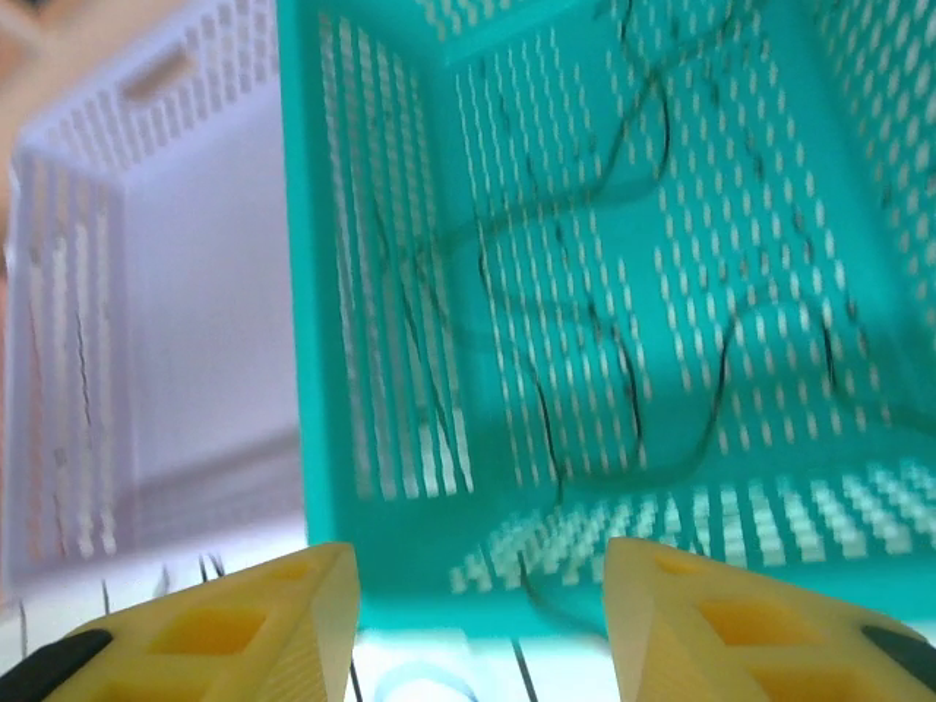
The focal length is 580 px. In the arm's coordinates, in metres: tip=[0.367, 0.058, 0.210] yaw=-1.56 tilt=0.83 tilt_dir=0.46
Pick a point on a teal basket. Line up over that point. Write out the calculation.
Teal basket: at (616, 240)
Where the gripper would land: (664, 528)
Gap right in the picture ≈ -0.007 m
Gap up in the picture ≈ 0.141 m
Picture right, in the arm's axes = (cos(yaw), sin(yaw)) = (cos(-1.56), sin(-1.56)) = (0.011, -1.000)
Picture up, in the arm's axes = (-sin(yaw), cos(yaw)) = (1.000, 0.011)
Move = gap right × picture right + gap up × picture up = -0.007 × (0.011, -1.000) + 0.141 × (1.000, 0.011) = (0.141, 0.009) m
New position = tip + move = (0.367, 0.058) + (0.141, 0.009) = (0.508, 0.067) m
Length of the move = √(0.141² + 0.009²) = 0.141 m
Lined up before the move (within 0.02 m)? 0.141 ≥ 0.02, so no
